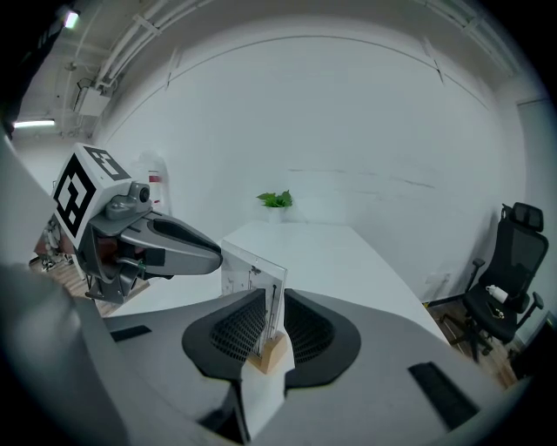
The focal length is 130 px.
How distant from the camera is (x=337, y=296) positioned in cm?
25.6

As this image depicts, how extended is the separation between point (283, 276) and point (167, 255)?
0.365 ft

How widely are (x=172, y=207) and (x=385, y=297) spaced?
143.7 cm

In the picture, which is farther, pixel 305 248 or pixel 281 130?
pixel 281 130

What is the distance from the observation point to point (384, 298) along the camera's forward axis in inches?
8.96

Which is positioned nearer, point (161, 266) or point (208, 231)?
point (161, 266)

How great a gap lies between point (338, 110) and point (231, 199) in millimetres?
834

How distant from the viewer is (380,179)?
1.968 ft

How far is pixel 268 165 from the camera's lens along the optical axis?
0.72 meters

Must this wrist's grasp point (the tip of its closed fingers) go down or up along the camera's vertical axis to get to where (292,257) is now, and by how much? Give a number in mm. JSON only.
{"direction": "down", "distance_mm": 55}

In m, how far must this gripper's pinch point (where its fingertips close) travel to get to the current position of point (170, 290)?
0.29

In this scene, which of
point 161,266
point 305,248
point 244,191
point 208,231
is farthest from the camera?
point 208,231

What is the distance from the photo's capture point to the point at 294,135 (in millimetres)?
648

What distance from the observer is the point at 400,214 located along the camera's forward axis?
2.004 feet

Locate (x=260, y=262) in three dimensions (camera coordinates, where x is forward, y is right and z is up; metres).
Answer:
(0.110, -0.015, -0.033)

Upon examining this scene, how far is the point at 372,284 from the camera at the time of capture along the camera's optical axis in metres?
0.28

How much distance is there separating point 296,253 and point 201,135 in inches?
39.50

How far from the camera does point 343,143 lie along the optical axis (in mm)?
603

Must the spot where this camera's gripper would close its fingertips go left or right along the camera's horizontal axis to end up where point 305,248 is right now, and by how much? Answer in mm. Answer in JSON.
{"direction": "right", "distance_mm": 105}

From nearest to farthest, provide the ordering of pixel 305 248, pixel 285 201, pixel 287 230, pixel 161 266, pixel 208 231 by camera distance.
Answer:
pixel 161 266 < pixel 305 248 < pixel 287 230 < pixel 285 201 < pixel 208 231

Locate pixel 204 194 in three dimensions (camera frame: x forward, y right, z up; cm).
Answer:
(86.9, -52.5, 20.9)

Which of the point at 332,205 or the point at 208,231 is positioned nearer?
the point at 332,205

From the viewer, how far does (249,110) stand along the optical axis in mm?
653

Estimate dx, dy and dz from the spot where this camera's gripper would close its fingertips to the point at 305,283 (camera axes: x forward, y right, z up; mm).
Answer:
(195, 73, -92)

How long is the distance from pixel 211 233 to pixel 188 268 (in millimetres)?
917

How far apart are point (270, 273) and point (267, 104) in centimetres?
91.2

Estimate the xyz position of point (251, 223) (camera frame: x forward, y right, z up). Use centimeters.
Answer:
(74.8, -14.9, 0.2)
